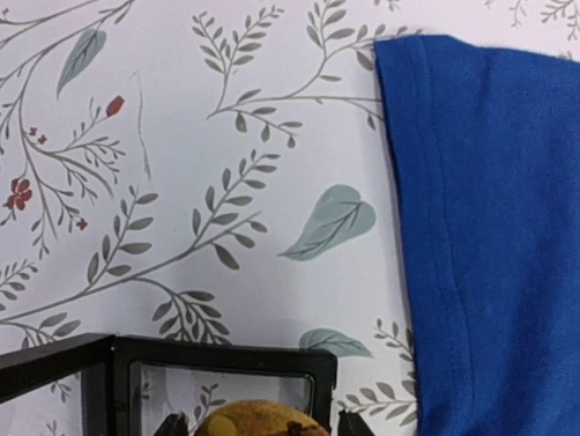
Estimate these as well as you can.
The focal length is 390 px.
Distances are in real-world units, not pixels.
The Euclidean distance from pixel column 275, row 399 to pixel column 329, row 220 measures 6 centimetres.
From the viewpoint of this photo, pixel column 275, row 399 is 12 centimetres away.
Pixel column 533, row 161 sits 13 centimetres from the camera.
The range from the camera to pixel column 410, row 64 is 13 centimetres.
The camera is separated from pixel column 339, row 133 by 13 centimetres.
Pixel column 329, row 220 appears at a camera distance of 12 centimetres.
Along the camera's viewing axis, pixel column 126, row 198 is 13 centimetres out.
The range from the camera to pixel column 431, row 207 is 12 centimetres.
